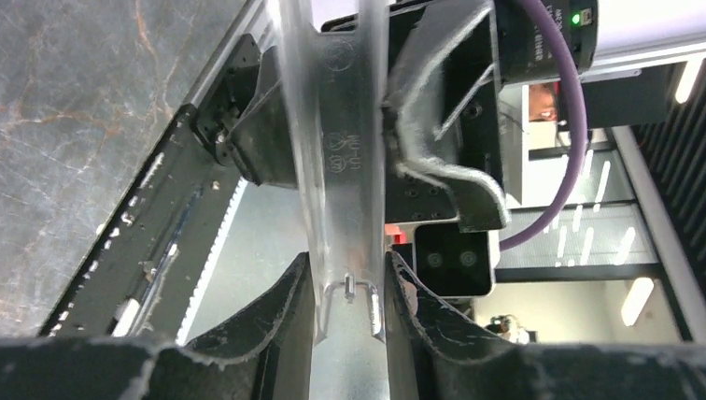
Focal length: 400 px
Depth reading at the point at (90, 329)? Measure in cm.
30.9 cm
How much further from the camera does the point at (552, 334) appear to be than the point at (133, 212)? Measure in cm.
350.6 cm
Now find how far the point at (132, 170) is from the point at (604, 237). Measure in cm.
455.7 cm
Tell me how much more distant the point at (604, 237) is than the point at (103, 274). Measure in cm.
367.5 cm
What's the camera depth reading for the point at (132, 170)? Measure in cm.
36.0 cm
